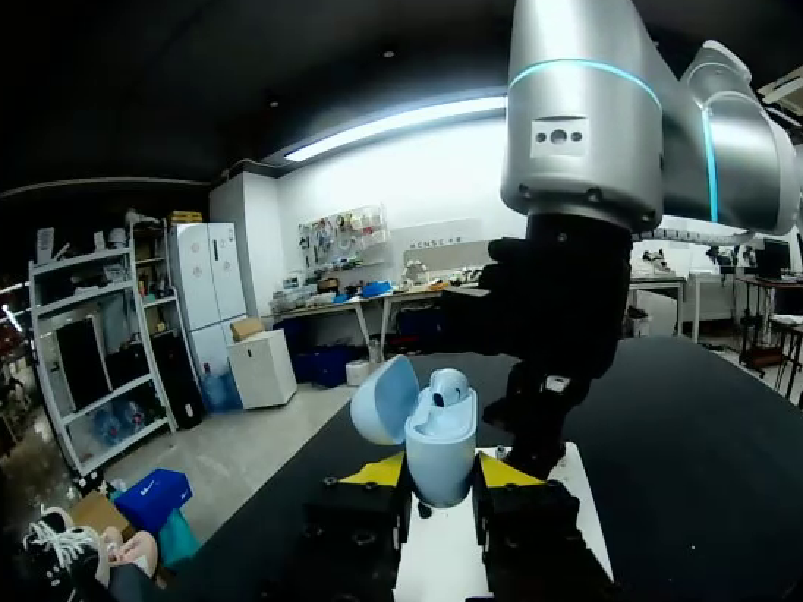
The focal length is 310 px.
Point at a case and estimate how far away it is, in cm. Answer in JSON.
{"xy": [440, 444], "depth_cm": 9.2}
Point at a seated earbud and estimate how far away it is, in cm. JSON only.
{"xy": [450, 391], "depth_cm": 11.1}
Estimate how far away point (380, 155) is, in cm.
297.0
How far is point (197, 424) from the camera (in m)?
2.056
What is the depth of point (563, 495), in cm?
7.7
